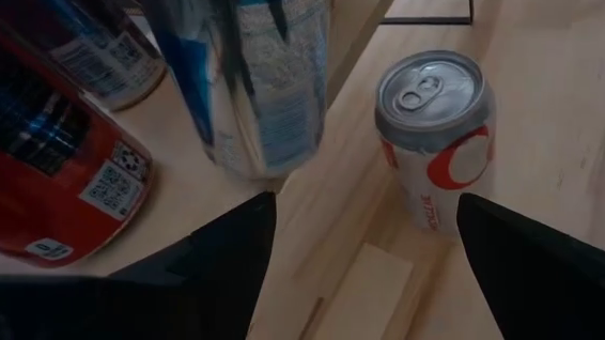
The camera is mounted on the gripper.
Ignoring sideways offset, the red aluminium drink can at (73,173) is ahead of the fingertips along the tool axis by 2.0 centimeters.
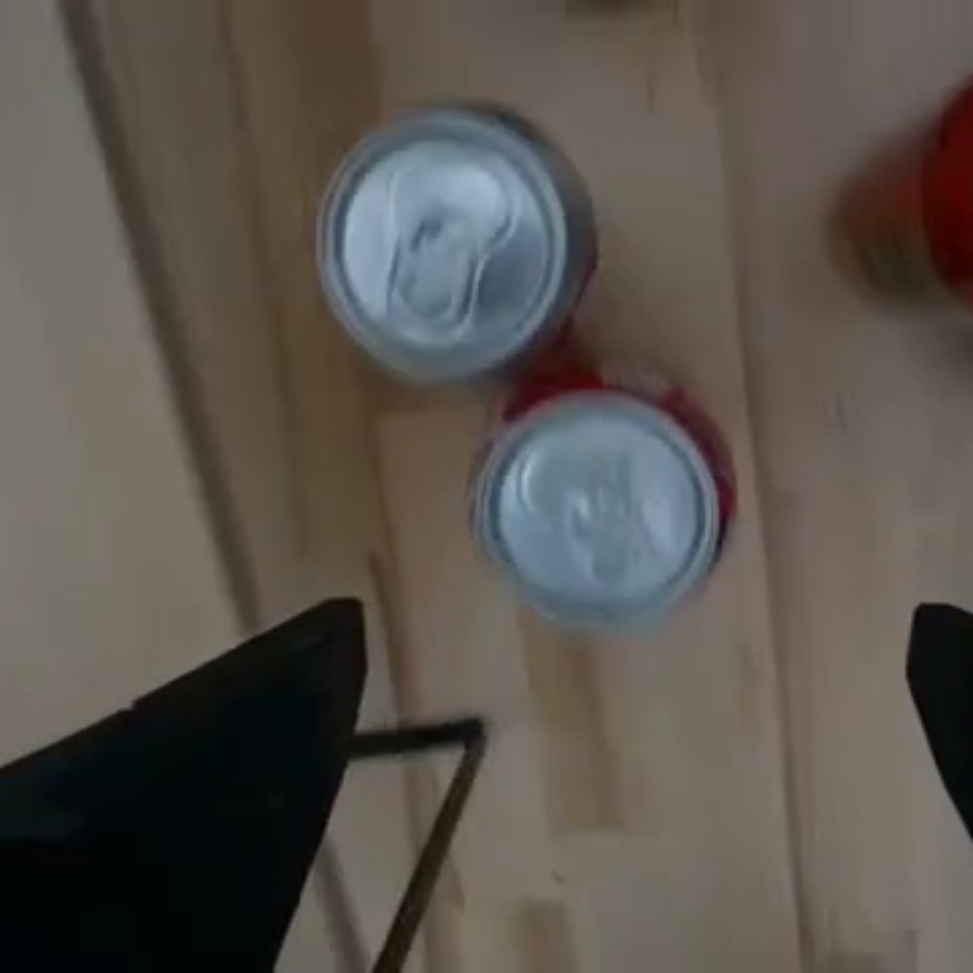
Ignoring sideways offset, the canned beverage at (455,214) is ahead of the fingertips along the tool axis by 9.7 centimeters.
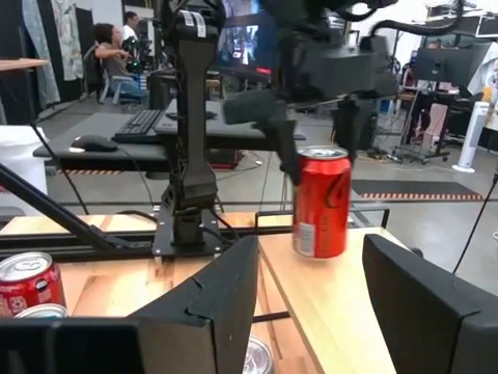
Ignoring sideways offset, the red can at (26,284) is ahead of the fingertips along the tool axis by 20.7 centimeters.
